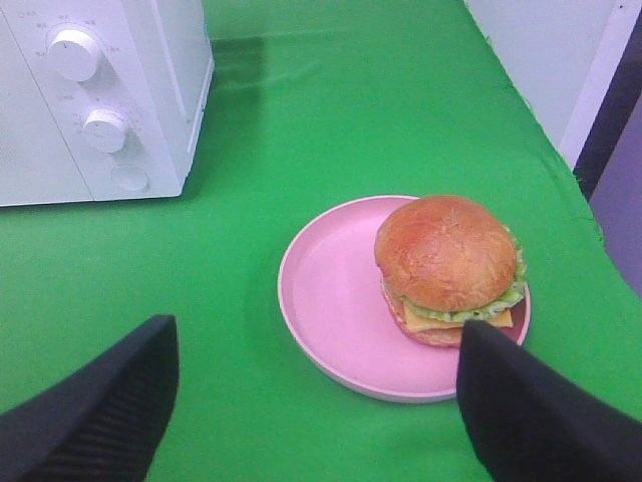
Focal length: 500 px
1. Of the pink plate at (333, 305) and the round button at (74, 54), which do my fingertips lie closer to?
the pink plate
